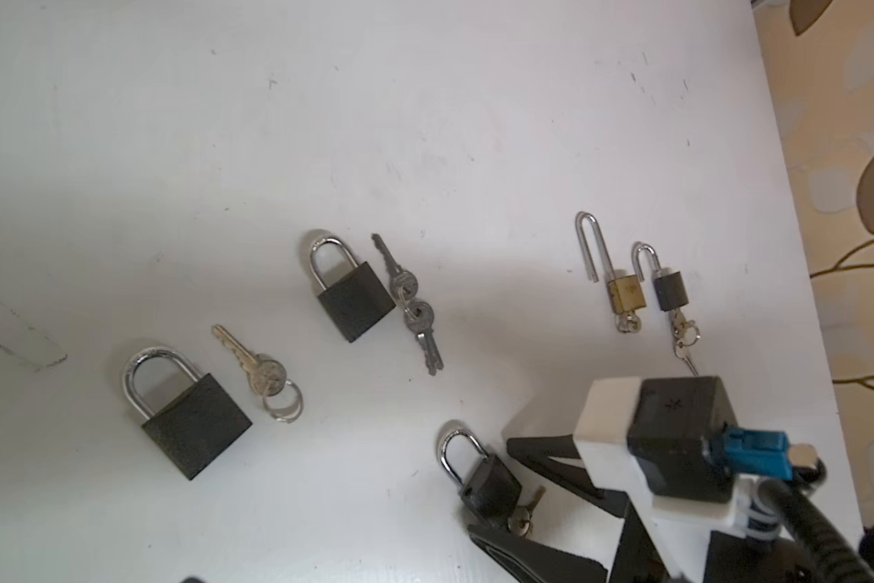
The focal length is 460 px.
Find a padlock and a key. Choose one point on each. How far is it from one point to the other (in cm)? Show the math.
Padlock: pixel (196, 426), depth ≈ 18.8 cm
Key: pixel (420, 315), depth ≈ 26.4 cm
Gap in the image plane ≈ 10.1 cm
Depth gap = 26.4 - 18.8 = 7.6 cm
Total distance = sqrt(gap in the image plane^2 + depth gap^2) = sqrt(10.1^2 + 7.6^2) = 12.6 cm
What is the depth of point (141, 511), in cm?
18.3
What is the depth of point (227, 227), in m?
0.22
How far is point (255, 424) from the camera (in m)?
0.21
